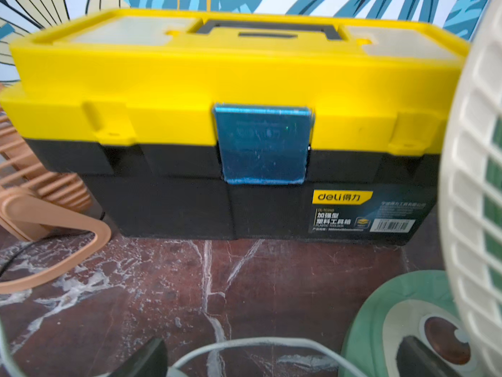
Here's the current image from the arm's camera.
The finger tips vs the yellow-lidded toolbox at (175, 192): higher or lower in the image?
Lower

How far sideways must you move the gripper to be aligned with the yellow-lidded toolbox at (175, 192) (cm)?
Left: 9.6 centimetres

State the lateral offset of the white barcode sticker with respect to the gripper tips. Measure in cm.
Right: 11.2 centimetres

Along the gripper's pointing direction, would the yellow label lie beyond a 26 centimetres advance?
No

